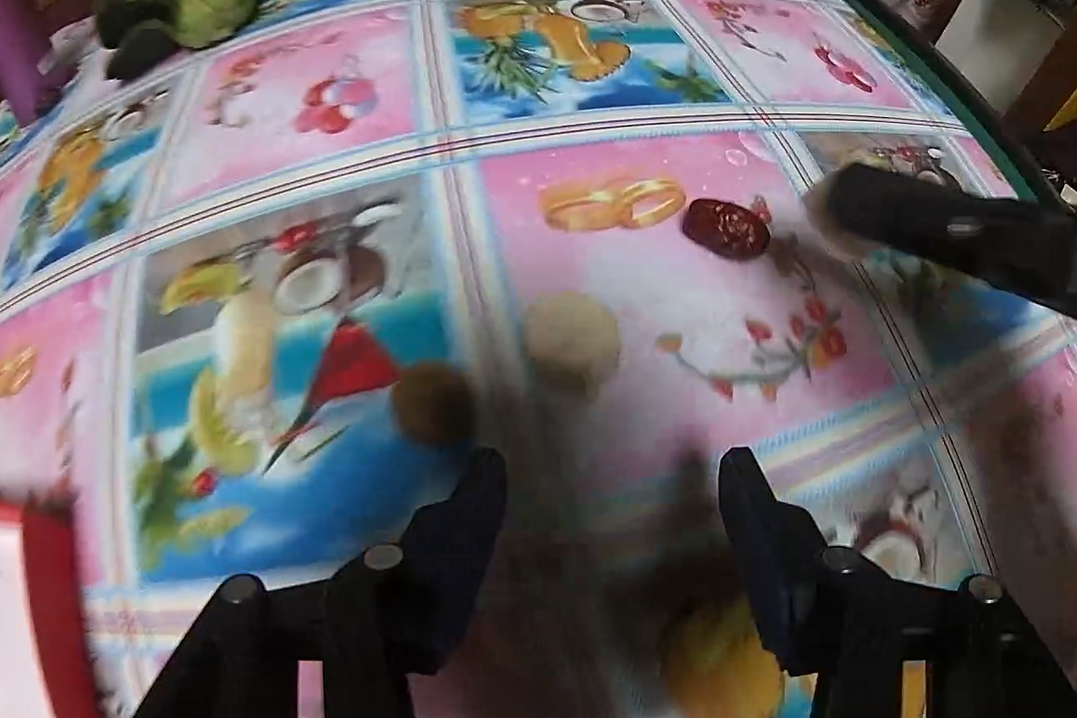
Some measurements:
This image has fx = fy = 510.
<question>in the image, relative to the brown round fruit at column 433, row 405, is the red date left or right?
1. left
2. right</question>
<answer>2</answer>
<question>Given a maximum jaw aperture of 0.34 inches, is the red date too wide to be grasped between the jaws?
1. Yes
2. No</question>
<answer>1</answer>
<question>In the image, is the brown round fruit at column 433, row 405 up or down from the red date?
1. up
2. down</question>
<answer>2</answer>
